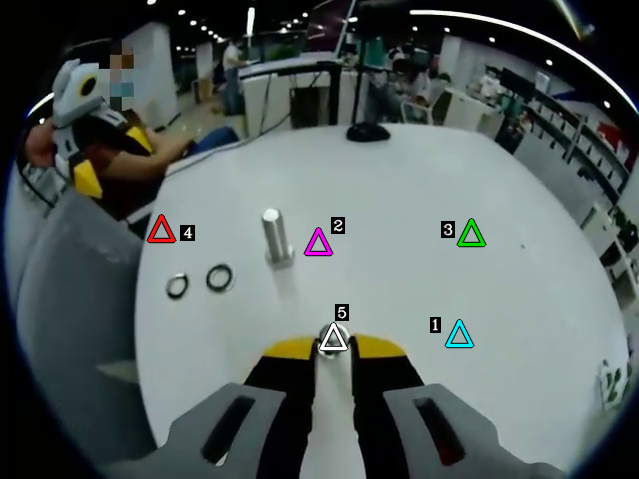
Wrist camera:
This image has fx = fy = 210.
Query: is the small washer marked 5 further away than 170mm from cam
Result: Nope.
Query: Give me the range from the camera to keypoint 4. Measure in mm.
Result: 257mm.
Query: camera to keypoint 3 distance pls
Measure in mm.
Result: 271mm.
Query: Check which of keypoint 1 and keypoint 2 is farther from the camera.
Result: Keypoint 2.
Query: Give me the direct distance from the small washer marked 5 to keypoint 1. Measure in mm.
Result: 149mm.
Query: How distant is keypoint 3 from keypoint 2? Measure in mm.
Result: 232mm.
